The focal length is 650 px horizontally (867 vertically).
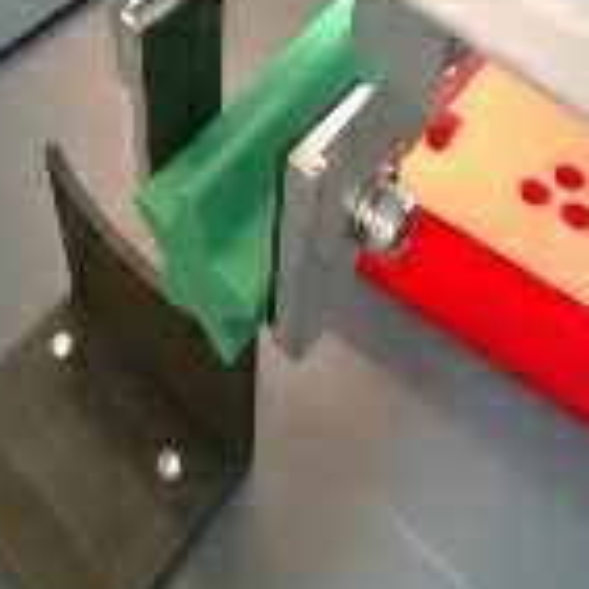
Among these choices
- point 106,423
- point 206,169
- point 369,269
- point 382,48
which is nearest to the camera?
point 382,48

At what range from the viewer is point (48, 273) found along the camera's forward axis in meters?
0.345

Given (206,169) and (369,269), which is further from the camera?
(369,269)

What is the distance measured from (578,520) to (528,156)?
0.433 feet

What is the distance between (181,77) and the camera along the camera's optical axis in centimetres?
13.6

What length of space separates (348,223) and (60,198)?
0.711 feet

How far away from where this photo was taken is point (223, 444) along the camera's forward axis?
0.956ft

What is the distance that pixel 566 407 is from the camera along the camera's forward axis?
0.324 meters

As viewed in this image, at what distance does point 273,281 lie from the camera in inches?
5.05

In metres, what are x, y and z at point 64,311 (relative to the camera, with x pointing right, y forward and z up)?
(-0.117, 0.322, -0.006)

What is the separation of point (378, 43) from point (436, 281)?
238mm

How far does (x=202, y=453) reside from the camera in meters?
0.289

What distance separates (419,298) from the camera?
1.135 ft

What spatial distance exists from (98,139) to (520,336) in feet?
0.844

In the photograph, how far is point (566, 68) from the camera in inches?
2.67

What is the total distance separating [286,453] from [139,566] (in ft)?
0.258

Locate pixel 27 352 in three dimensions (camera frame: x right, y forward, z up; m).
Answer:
(-0.132, 0.308, -0.021)

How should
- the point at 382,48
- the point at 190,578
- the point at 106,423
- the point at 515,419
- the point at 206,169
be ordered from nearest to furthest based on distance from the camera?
the point at 382,48 → the point at 206,169 → the point at 190,578 → the point at 106,423 → the point at 515,419

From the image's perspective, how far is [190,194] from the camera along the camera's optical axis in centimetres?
12.7

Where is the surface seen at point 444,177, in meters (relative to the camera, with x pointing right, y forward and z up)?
(0.071, 0.328, 0.041)

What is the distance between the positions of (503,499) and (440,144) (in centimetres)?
13.4

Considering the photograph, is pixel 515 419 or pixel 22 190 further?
pixel 22 190

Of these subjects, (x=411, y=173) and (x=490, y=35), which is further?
(x=411, y=173)
